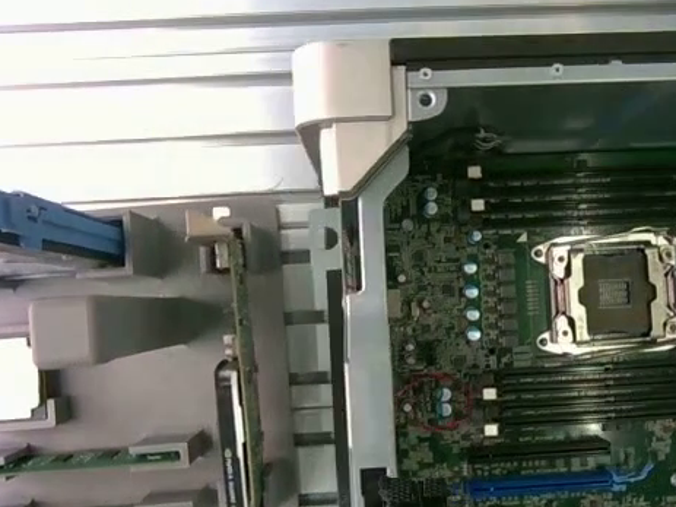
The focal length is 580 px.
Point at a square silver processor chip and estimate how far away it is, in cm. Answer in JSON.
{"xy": [613, 282], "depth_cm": 36.4}
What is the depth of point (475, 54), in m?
0.216
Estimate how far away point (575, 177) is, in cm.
36.4
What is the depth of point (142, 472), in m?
0.362
